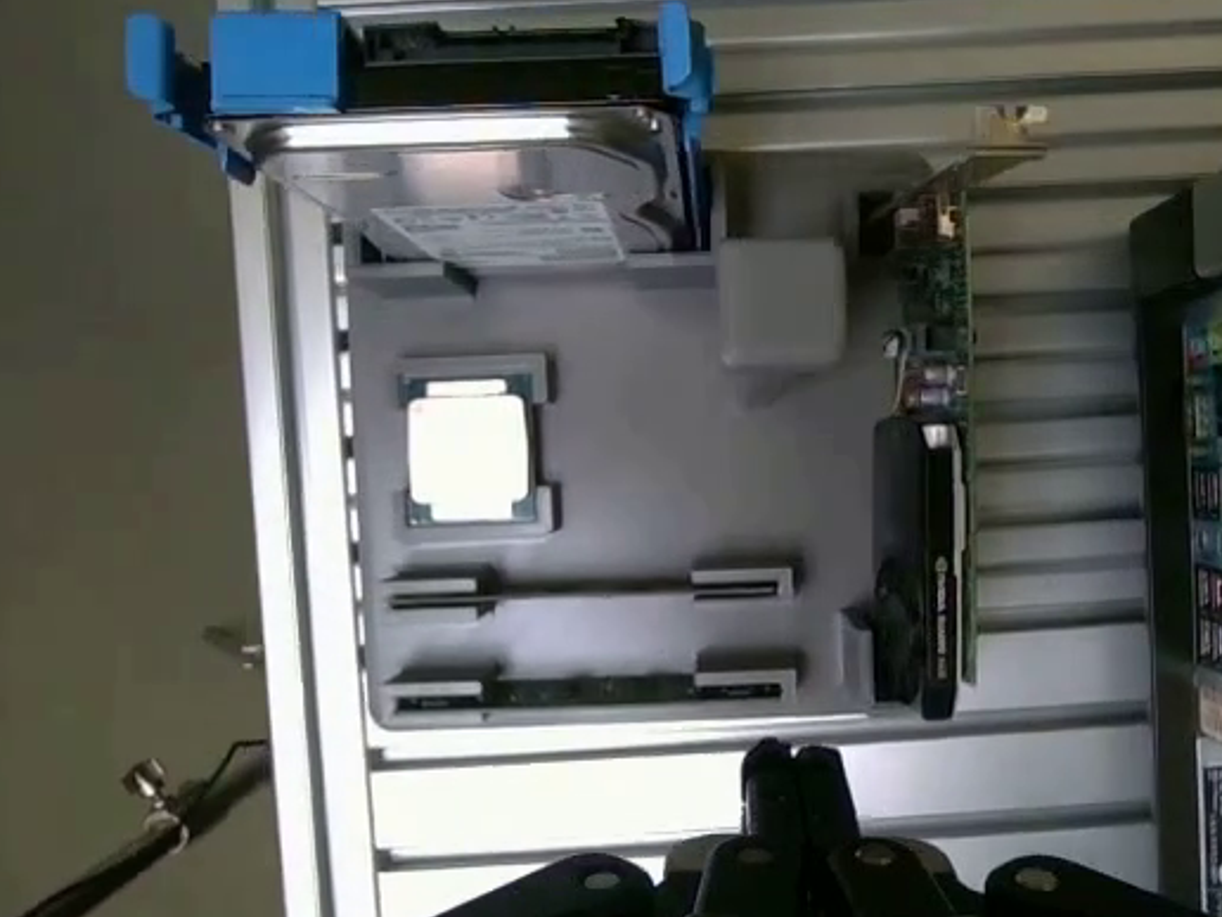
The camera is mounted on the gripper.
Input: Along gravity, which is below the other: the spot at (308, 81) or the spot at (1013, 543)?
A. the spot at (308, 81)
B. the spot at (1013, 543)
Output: B
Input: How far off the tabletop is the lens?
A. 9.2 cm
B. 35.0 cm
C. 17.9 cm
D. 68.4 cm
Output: B
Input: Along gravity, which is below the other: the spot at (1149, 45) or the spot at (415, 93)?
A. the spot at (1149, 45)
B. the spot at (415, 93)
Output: A
